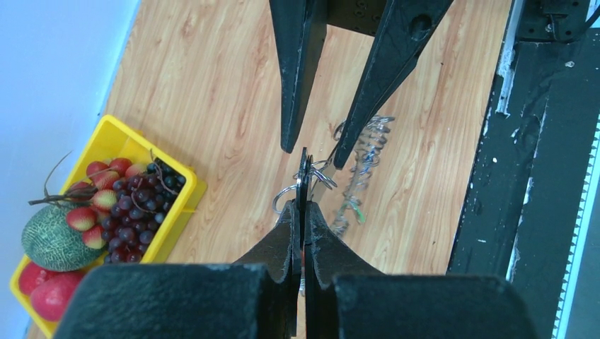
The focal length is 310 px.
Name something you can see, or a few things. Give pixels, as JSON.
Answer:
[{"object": "keyring", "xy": [366, 159]}]

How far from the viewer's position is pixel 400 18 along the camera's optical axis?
11.4 centimetres

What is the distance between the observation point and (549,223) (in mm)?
363

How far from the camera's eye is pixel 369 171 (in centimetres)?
44.4

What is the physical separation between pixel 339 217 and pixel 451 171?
0.541 feet

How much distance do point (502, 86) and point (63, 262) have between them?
0.708m

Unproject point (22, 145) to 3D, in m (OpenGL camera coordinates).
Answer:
(-0.517, 0.048, -0.552)

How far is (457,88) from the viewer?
0.426 metres

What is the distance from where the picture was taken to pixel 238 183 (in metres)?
0.512

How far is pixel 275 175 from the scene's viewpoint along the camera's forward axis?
1.616ft

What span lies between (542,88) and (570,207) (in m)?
0.154

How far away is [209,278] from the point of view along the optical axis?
3.3 cm

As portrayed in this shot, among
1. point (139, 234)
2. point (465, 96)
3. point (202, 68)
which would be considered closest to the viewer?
point (465, 96)

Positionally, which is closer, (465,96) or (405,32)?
(405,32)

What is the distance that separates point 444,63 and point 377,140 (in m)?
0.146

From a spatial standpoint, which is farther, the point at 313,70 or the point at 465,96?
the point at 465,96

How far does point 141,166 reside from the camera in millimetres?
547

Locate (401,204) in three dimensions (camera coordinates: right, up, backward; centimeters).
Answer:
(13.3, -4.5, -42.4)
